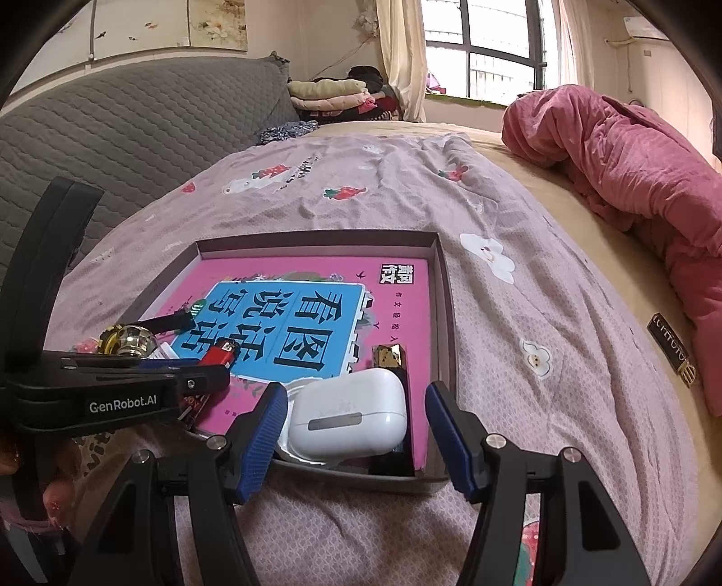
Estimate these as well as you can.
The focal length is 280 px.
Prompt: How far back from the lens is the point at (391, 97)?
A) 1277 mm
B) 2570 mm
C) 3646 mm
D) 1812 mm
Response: D

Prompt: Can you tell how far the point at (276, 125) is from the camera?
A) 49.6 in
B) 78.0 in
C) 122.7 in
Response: A

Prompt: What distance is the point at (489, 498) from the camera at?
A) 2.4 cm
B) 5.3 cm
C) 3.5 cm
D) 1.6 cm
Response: B

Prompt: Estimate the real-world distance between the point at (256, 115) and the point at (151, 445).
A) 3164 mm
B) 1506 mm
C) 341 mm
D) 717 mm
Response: B

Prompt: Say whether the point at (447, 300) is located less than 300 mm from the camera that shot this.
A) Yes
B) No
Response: A

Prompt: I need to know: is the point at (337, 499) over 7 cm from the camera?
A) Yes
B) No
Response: A

